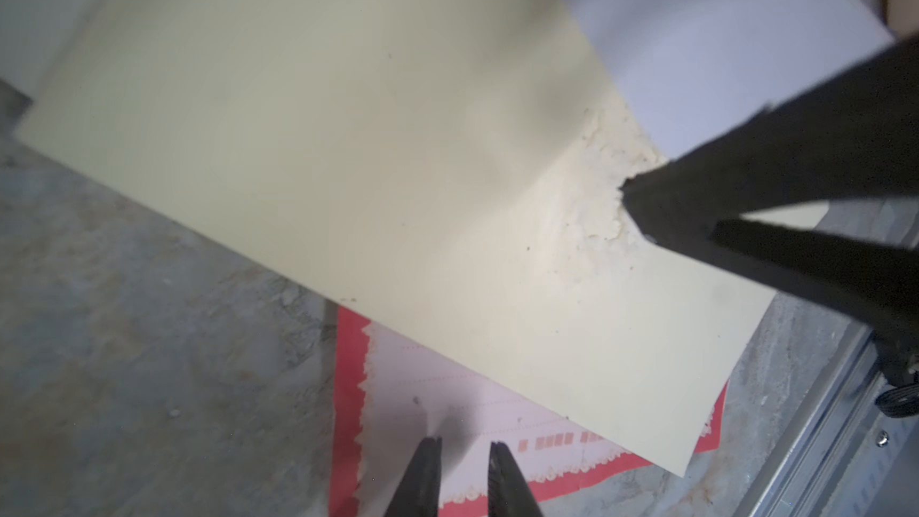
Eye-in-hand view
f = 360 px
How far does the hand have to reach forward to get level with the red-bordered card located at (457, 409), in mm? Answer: 12 mm more.
